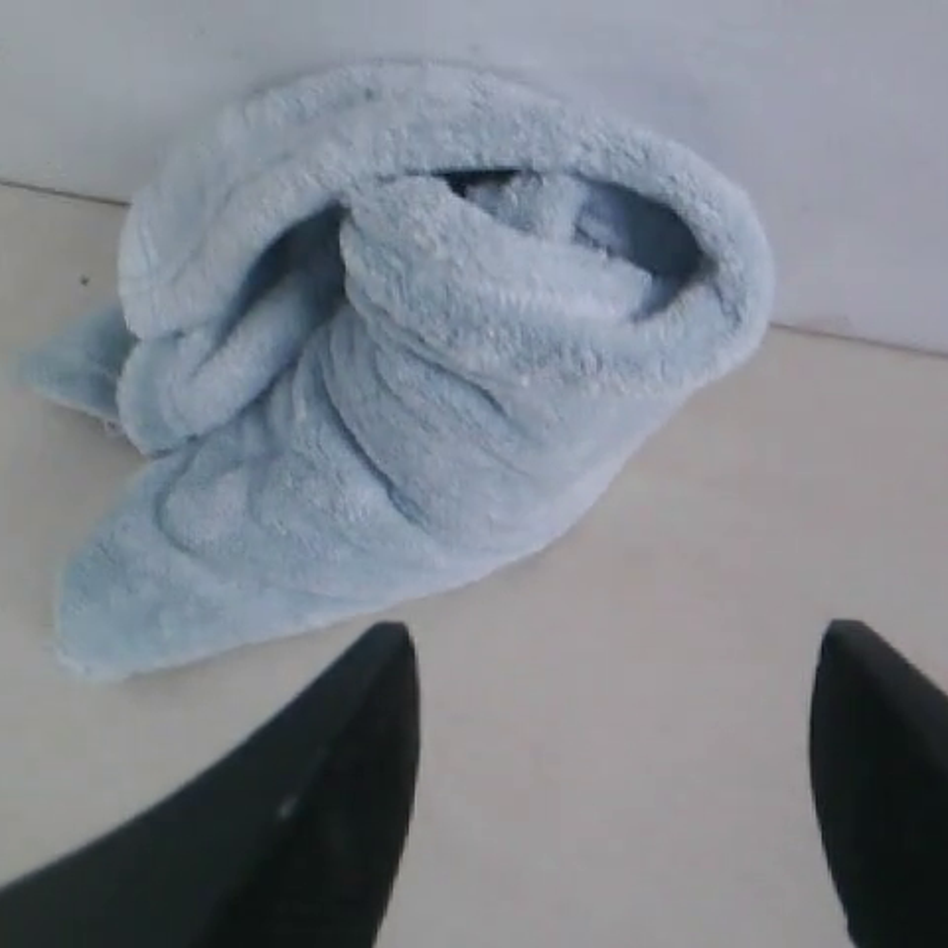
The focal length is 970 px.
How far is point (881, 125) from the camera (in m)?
0.23
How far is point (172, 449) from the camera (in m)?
0.37
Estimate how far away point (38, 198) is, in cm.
55.2
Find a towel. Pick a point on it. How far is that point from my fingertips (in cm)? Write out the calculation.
Where the fingertips would meet: pixel (616, 690), depth: about 12.0 cm
Towel: pixel (423, 291), depth: about 23.1 cm
Forward = object depth - fingertip depth = 23.1 - 12.0 = 11.1 cm
Right of the fingertips: about -4.6 cm
Down from the fingertips: about -6.5 cm
Distance = sqrt(forward^2 + right^2 + down^2) = sqrt(11.1^2 + (-4.6)^2 + (-6.5)^2) = 13.7 cm
